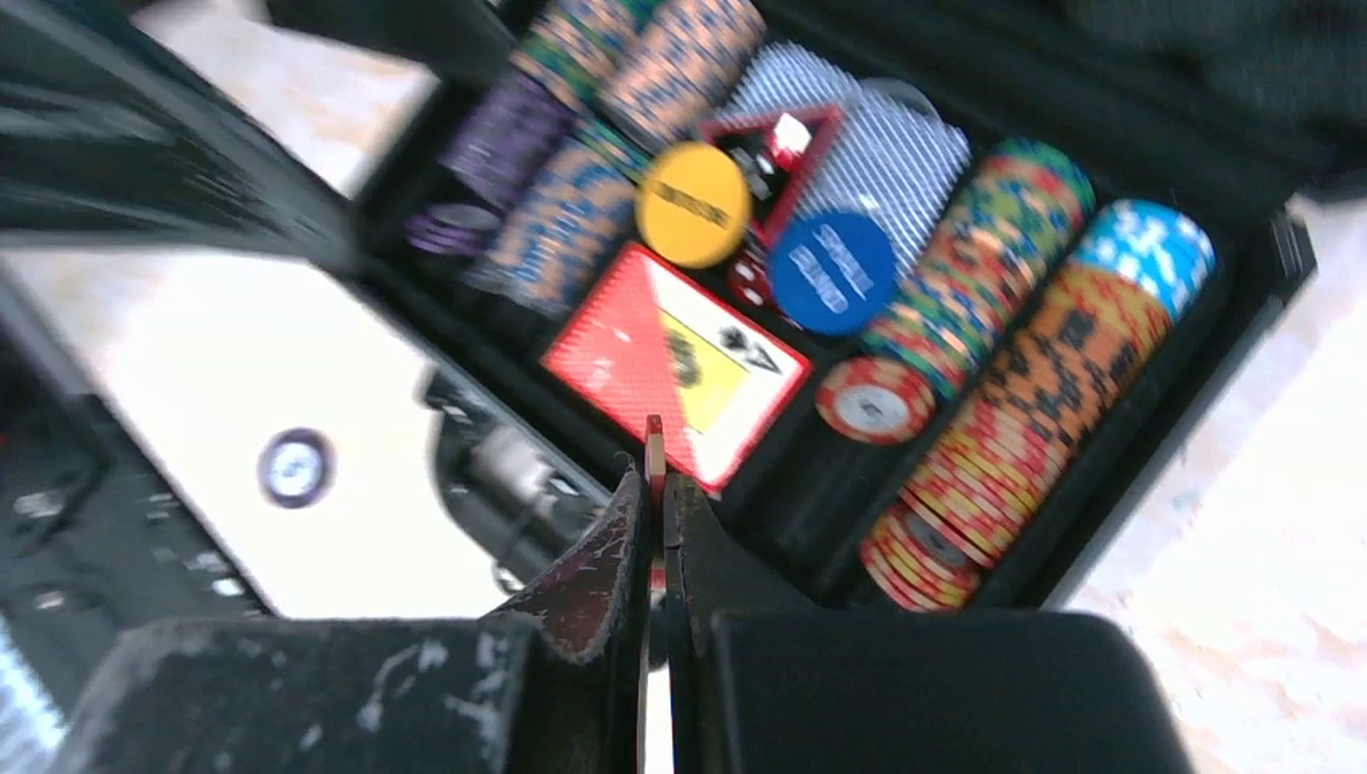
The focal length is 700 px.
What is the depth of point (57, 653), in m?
0.352
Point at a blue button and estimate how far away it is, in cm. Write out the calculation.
Position in the image: (832, 258)
Opposite edges: (769, 273), (895, 273)
Apparent size = 895 − 769 = 126 px
Real size ≈ 4.8 cm
Distance = focal length × real size ÷ apparent size = 700 × 4.8 ÷ 126 = 26.7 cm
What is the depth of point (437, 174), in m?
0.311
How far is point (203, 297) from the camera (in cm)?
37.3
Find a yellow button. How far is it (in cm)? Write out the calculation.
Position in the image: (695, 194)
Opposite edges: (674, 261), (714, 147)
Apparent size = √((714 − 674)² + (261 − 147)²) = 121 px
Real size ≈ 4.8 cm
Distance = focal length × real size ÷ apparent size = 700 × 4.8 ÷ 121 = 27.8 cm
